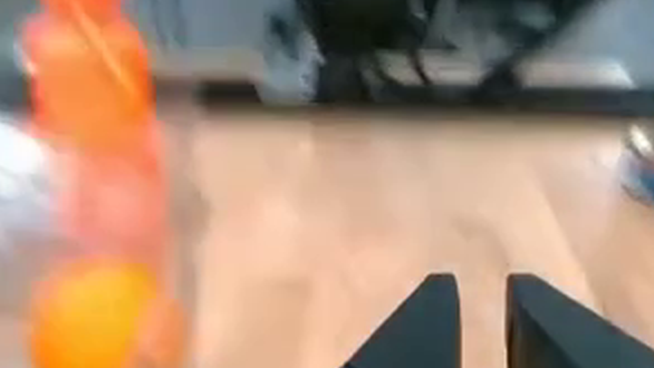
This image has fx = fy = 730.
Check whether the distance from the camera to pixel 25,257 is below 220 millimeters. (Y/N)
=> N
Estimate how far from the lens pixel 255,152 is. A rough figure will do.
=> The depth is 668 millimeters.
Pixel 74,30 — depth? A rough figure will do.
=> Somewhere near 481 millimeters.
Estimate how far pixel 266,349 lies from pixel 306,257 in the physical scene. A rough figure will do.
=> It comes to 97 millimeters.
